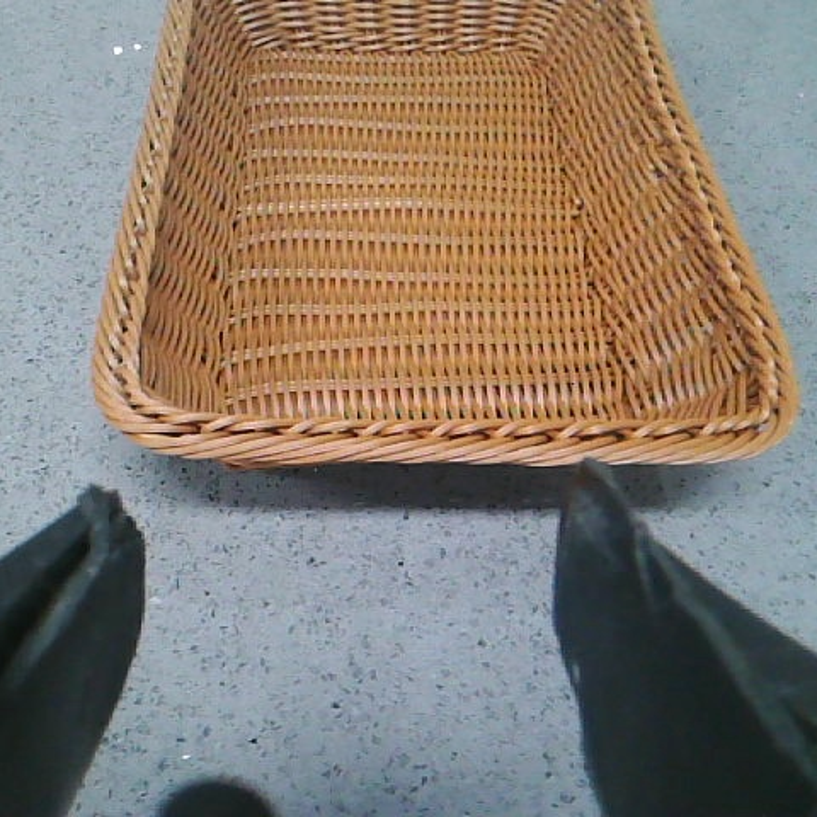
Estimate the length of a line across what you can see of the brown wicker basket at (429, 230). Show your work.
Physical size ≈ 24.1 cm
Edge pixels: (121, 233), (736, 233)
Apparent size = 736 − 121 = 615 px
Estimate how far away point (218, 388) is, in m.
0.338
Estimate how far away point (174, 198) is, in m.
0.355
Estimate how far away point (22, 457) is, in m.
0.333
